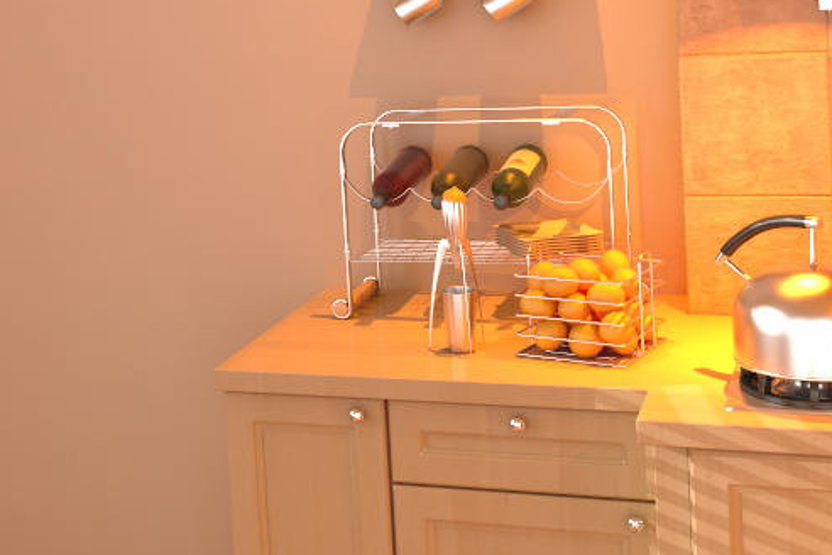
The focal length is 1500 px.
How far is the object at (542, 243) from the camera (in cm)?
281.5
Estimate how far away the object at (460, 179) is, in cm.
287.0
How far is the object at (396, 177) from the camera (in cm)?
291.2
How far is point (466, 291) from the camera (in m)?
2.559
